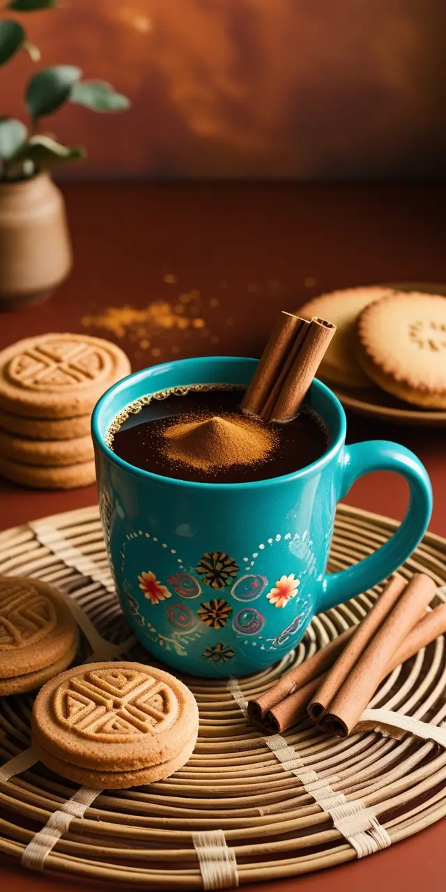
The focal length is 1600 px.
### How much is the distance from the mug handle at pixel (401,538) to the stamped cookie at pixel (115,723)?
0.133 m.

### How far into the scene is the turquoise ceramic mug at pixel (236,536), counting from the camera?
0.546 m.

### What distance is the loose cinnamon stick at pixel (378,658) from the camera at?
0.579 m.

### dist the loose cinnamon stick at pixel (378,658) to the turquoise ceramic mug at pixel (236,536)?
0.077 m.

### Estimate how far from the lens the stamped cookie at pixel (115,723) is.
0.534 m.

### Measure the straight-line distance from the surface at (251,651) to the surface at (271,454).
0.072 m.

